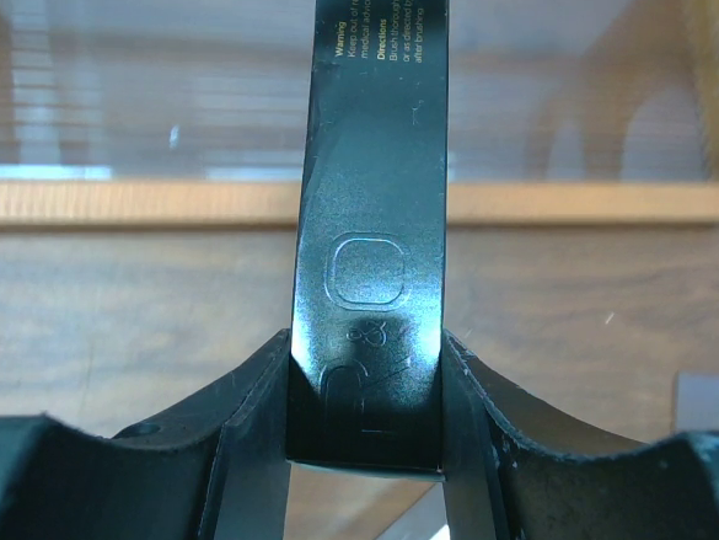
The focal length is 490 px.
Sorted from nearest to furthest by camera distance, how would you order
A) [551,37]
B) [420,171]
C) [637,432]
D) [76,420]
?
[420,171]
[76,420]
[637,432]
[551,37]

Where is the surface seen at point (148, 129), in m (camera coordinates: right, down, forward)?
(-0.112, -0.074, 0.259)

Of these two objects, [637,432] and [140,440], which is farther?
[637,432]

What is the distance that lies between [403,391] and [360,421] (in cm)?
1.3

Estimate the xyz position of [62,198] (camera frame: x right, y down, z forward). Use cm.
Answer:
(-13.9, -3.3, 22.7)

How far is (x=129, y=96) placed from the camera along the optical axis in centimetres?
26.1

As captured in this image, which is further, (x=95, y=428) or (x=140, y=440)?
(x=95, y=428)

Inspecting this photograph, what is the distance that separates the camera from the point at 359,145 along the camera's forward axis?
0.13 m

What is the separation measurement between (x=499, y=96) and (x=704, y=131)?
134mm

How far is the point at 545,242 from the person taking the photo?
275mm

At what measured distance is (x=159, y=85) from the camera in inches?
10.36

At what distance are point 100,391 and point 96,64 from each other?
17.2 cm

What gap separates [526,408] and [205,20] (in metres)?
0.27

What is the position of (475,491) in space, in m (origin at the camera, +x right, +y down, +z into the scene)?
(0.021, 0.041, 0.087)

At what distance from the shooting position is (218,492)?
6.8 centimetres

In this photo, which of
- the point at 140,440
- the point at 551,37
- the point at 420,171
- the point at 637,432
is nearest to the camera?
the point at 140,440

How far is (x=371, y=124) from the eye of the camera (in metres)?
0.14

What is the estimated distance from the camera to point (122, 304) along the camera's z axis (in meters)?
0.24

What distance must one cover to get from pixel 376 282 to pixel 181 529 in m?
0.08

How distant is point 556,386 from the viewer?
0.863ft

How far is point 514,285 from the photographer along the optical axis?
0.884ft

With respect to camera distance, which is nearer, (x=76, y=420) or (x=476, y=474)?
(x=476, y=474)

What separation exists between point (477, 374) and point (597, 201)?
19.6cm
